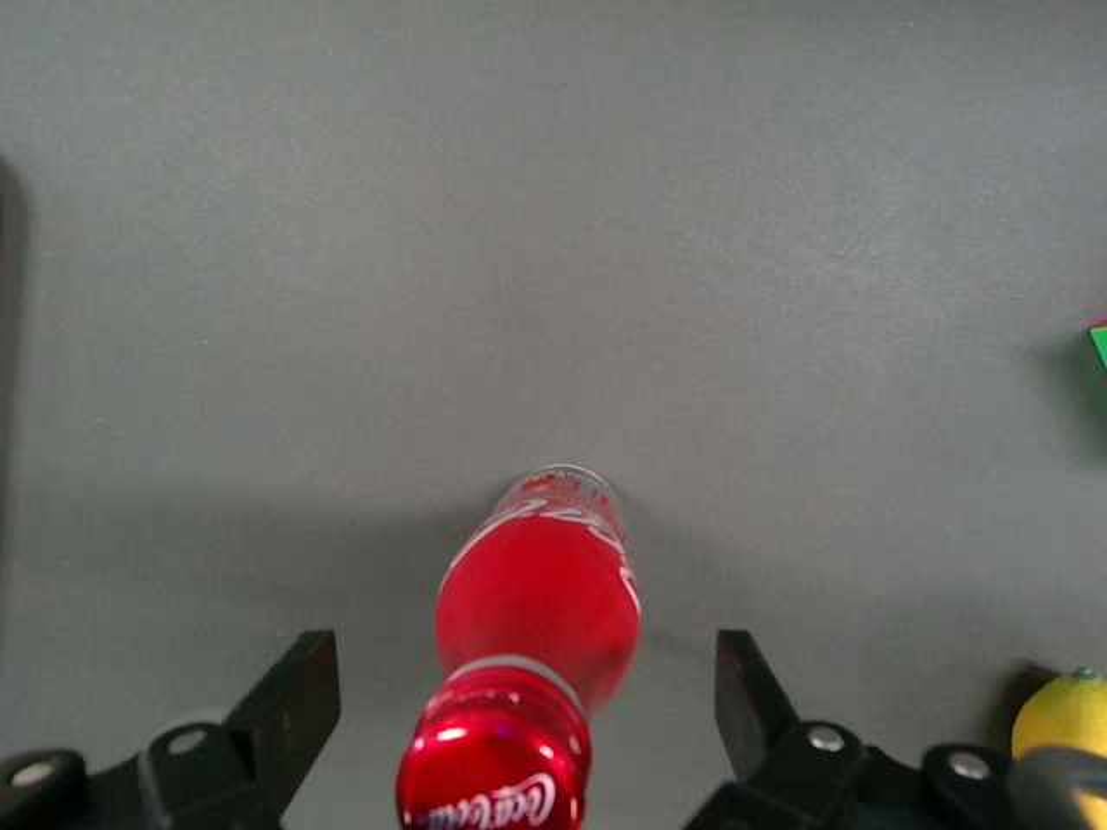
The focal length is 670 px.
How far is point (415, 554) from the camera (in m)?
0.280
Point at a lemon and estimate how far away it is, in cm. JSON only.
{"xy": [1066, 709], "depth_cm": 25.3}
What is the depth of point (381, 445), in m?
0.278
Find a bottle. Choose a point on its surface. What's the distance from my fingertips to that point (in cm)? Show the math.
Where the fingertips would meet: at (519, 644), depth ≈ 15.5 cm
Bottle: at (537, 612), depth ≈ 14.6 cm
Forward = object depth - fingertip depth = 14.6 - 15.5 = -0.9 cm
Right of the fingertips ≈ 0.4 cm
Down from the fingertips ≈ -1.0 cm
Straight-line distance = √(forward² + right² + down²) = √((-0.9)² + 0.4² + (-1.0)²) = 1.4 cm
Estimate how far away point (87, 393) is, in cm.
28.0
